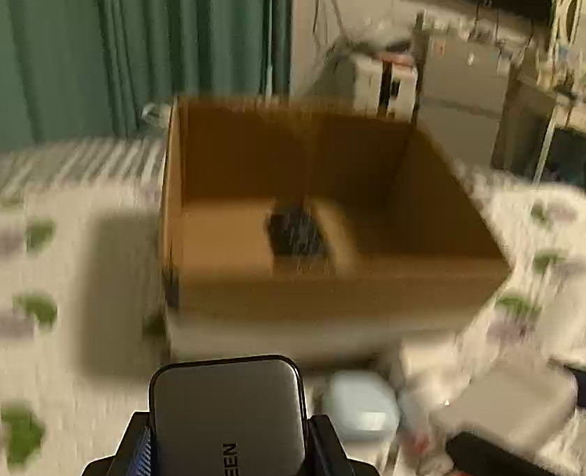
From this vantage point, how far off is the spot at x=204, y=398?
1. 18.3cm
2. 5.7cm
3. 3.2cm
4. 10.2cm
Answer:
4.
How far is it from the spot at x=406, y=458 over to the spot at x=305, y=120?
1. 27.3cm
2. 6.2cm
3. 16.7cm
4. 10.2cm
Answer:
1.
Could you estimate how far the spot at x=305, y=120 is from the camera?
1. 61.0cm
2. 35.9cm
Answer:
2.
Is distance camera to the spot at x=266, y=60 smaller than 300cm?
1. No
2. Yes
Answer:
2.
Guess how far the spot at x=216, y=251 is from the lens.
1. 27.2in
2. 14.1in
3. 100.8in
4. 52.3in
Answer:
2.
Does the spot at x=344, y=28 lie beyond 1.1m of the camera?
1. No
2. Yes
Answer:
2.
